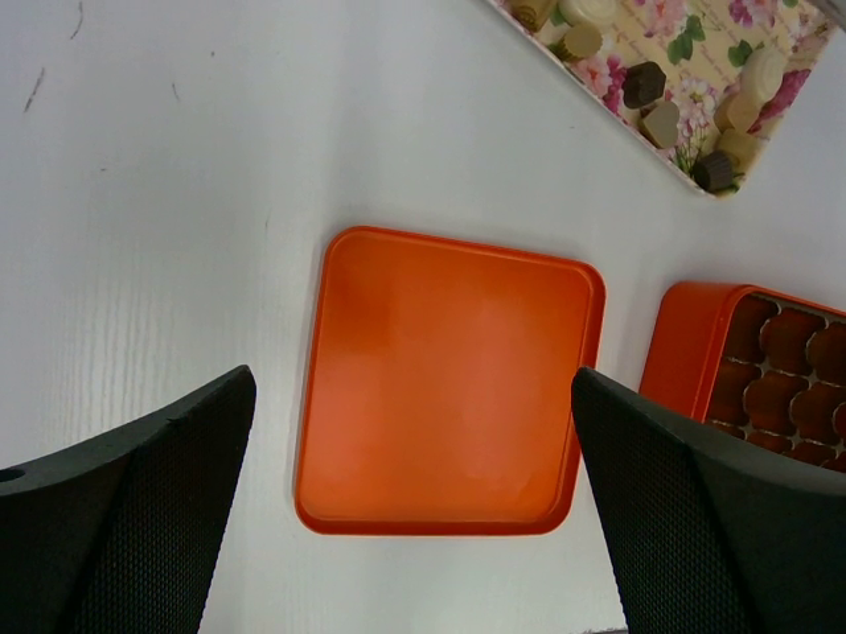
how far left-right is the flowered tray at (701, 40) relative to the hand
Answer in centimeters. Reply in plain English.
The left-right offset of the flowered tray at (701, 40) with respect to the end effector is 19.4 centimeters to the right.

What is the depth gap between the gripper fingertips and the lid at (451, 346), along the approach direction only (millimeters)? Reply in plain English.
Along the tool axis, the lid at (451, 346) sits beyond the tool tip by 114 millimeters.

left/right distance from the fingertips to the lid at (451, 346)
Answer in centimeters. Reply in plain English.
The side-to-side move that centers the gripper on the lid at (451, 346) is 2.1 centimeters to the right.

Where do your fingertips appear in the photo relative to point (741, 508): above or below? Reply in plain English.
The fingertips appear above point (741, 508) in the photo.

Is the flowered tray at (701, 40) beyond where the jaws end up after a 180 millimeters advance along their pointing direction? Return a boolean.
true

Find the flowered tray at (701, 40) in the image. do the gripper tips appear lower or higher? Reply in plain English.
The gripper tips are lower in the image.

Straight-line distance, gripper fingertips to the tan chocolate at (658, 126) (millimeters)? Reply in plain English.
The tan chocolate at (658, 126) is located 281 millimeters from the end effector's fingertips.

